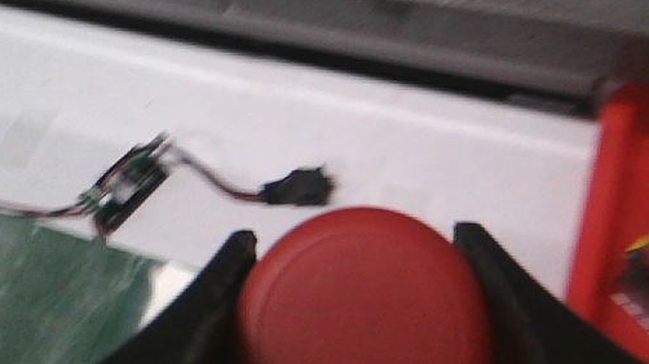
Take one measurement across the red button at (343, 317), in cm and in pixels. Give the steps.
Real span ~ 3.4 cm
Edges: (239, 317), (488, 317)
Apparent span = 488 - 239 = 249 px
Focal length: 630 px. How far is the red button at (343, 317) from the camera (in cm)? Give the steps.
Distance from the camera = focal length * real span / apparent span = 630 * 3.4 / 249 = 8.6 cm
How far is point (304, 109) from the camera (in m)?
0.420
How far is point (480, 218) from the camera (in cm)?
36.2
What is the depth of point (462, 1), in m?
0.327
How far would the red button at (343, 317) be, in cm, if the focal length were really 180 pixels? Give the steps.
Distance from the camera = focal length * real span / apparent span = 180 * 3.4 / 249 = 2.5 cm
